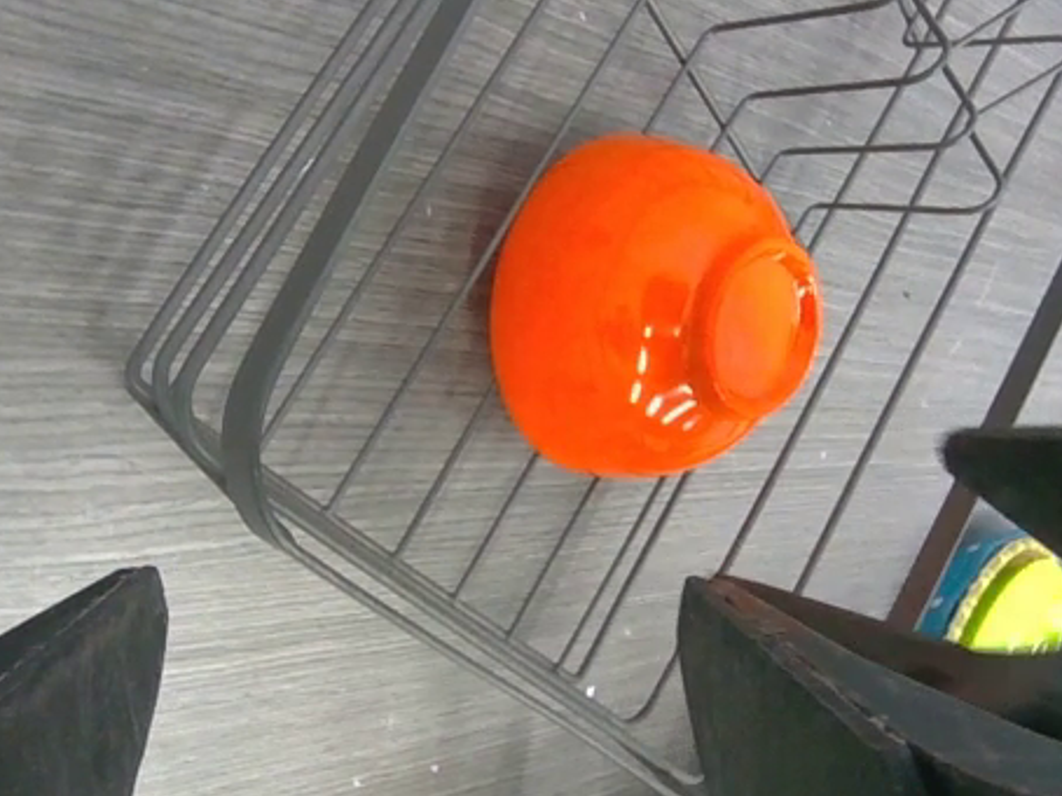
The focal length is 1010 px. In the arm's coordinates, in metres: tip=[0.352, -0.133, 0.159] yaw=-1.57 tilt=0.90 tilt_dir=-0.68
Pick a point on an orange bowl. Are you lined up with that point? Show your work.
Orange bowl: pixel (651, 293)
Where the gripper would land, going straight down: (72, 444)
Gap right in the picture ≈ 0.138 m
Gap up in the picture ≈ 0.037 m
Picture right, in the arm's axes = (cos(yaw), sin(yaw)) = (cos(-1.57), sin(-1.57)) = (0.001, -1.000)
Picture up, in the arm's axes = (-sin(yaw), cos(yaw)) = (1.000, 0.001)
Move = gap right × picture right + gap up × picture up = 0.138 × (0.001, -1.000) + 0.037 × (1.000, 0.001) = (0.037, -0.138) m
Goal = tip + move = (0.352, -0.133) + (0.037, -0.138) = (0.389, -0.271) m
Length of the move = √(0.037² + (-0.138)²) = 0.143 m
Lined up (within 0.02 m)? 0.143 ≥ 0.02, so no
